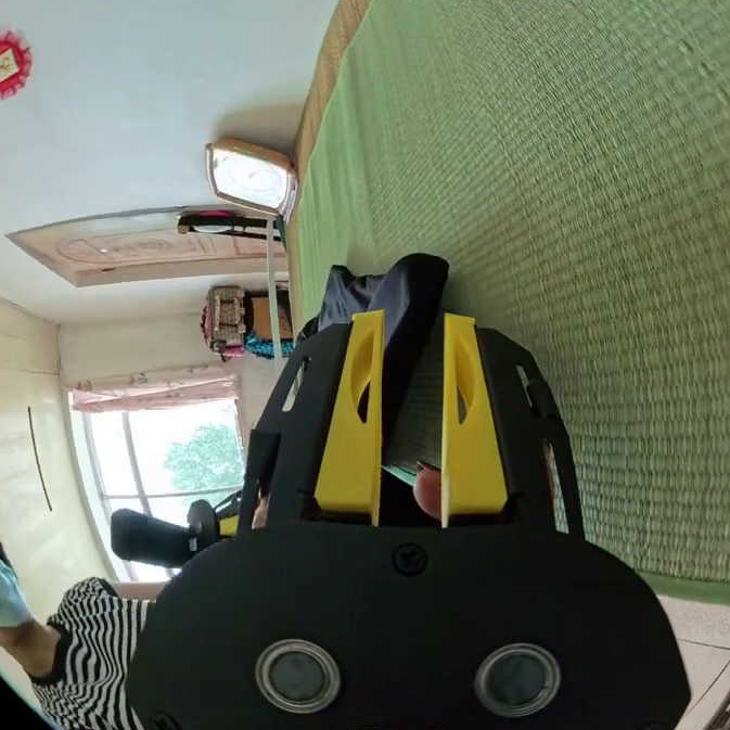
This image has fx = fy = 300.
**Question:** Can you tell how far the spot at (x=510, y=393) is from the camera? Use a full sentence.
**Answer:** The spot at (x=510, y=393) sits 8.1 centimeters from the camera.

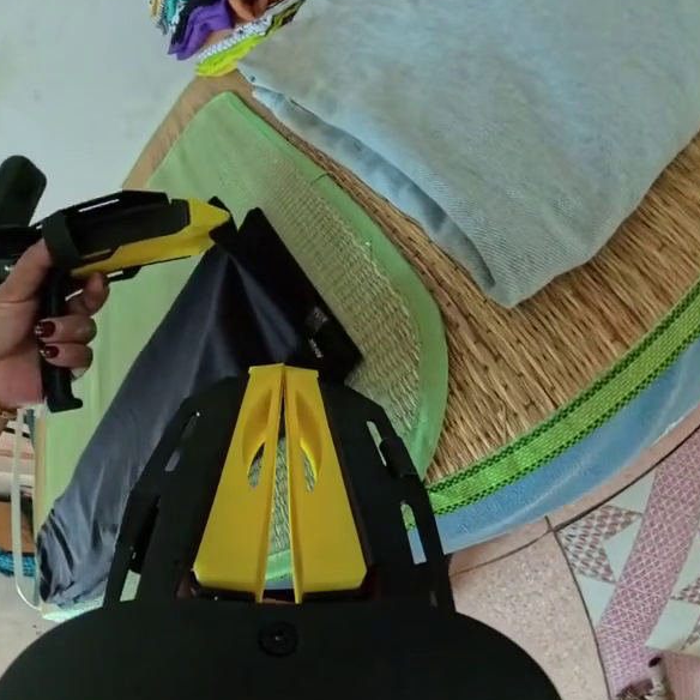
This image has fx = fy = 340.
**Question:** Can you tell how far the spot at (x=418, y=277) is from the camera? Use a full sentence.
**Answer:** The spot at (x=418, y=277) sits 20.4 centimeters from the camera.

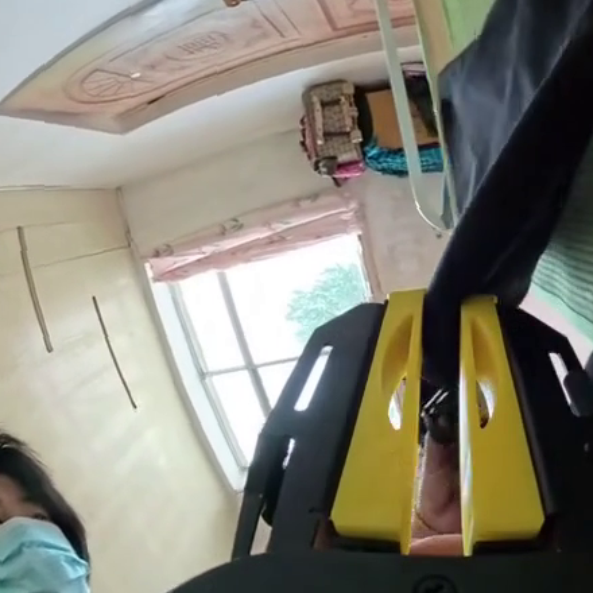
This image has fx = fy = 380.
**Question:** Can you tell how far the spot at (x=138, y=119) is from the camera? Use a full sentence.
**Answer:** The spot at (x=138, y=119) sits 215.7 centimeters from the camera.

